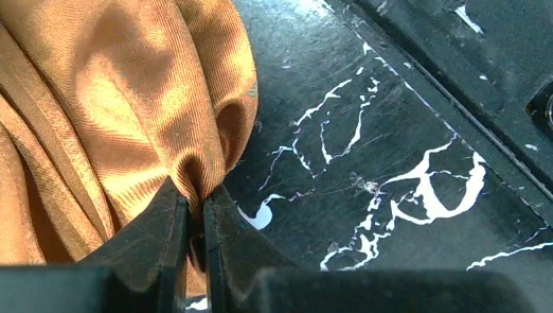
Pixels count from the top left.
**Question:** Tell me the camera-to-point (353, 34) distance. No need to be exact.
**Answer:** 17 centimetres.

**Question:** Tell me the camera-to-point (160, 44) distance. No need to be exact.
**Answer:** 15 centimetres.

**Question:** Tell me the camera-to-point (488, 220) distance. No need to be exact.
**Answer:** 19 centimetres.

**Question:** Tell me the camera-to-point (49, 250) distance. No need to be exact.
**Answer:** 16 centimetres.

